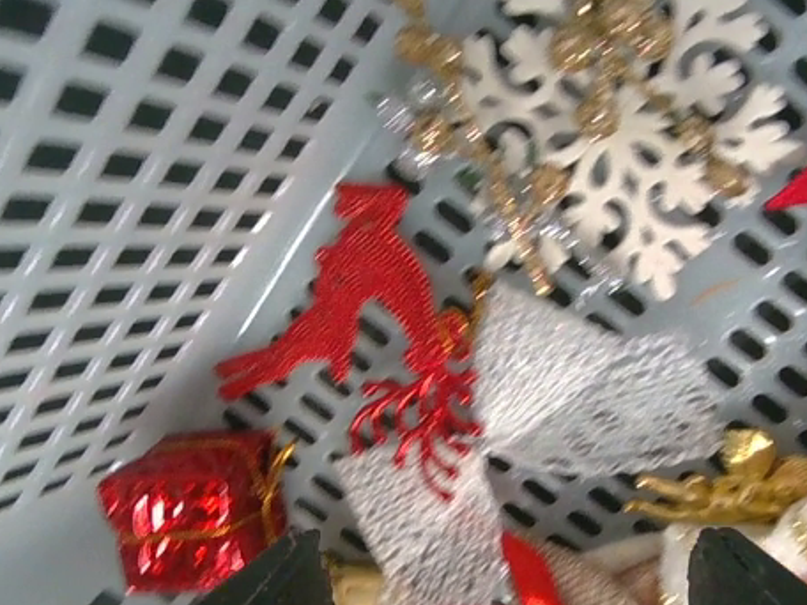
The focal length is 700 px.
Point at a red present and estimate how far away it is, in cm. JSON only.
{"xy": [197, 508], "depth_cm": 16.6}
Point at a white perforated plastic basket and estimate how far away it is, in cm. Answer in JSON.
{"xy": [156, 66], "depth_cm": 11.1}
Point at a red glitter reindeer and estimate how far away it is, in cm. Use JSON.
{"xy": [368, 266], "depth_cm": 17.2}
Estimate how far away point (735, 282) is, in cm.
16.8
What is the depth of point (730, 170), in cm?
14.2
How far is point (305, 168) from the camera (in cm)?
16.5
